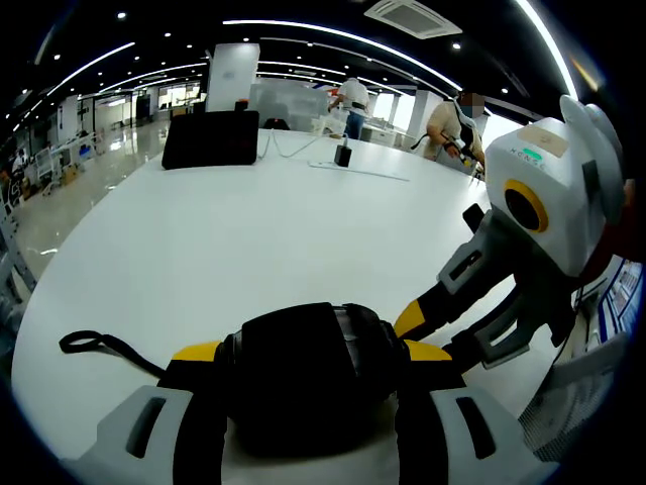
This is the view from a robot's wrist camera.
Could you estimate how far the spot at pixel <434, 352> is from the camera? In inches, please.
3.2 inches
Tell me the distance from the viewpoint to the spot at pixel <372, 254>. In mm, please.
265 millimetres
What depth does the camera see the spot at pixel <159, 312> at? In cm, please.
14.4 centimetres
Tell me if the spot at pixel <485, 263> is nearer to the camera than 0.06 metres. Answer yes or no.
No
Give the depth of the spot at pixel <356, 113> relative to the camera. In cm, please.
235.4 centimetres
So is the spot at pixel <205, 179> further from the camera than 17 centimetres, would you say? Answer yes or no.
Yes
